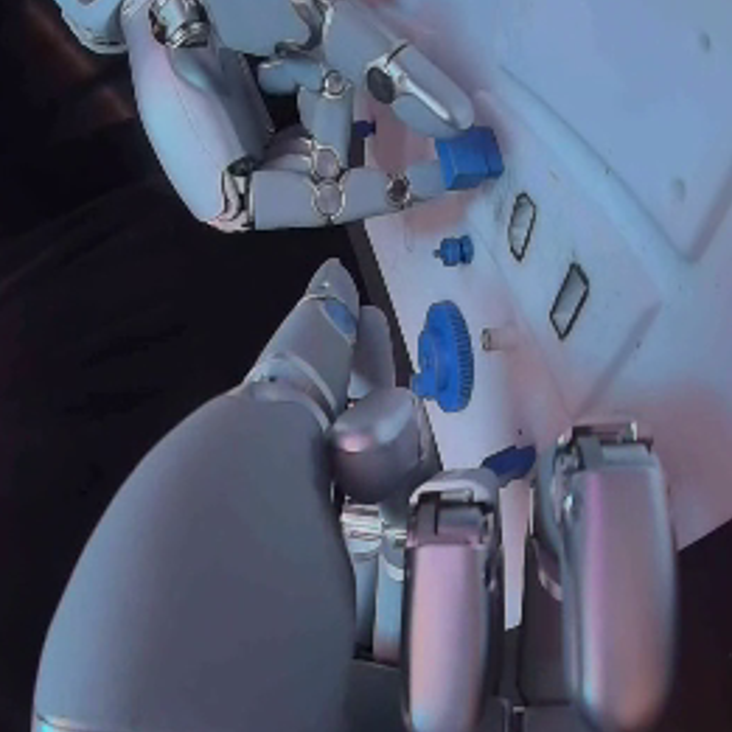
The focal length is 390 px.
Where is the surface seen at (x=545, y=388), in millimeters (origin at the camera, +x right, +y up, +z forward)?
(80, -6, 161)

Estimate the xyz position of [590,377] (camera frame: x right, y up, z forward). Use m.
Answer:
(0.081, -0.001, 0.126)

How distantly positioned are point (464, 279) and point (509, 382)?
61 millimetres

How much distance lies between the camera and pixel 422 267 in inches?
11.41

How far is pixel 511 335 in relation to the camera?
18.0 centimetres

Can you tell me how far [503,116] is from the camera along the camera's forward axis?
0.501 ft

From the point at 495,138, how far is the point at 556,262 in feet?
0.188

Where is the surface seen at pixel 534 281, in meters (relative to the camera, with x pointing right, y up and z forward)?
(0.070, 0.029, 0.152)

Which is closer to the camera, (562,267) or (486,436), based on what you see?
(562,267)

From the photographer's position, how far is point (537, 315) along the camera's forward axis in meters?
0.153

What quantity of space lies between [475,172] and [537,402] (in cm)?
8.6

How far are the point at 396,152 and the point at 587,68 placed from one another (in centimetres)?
19.4

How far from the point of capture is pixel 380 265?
39.9cm

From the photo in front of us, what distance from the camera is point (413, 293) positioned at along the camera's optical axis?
314mm

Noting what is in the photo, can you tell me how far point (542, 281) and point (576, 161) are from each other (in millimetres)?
42

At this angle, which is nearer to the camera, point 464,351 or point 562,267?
point 562,267

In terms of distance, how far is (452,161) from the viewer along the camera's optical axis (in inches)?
6.17

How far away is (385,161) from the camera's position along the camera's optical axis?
30.7 centimetres

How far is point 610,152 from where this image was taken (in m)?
0.100

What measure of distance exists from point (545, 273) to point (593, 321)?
0.093ft
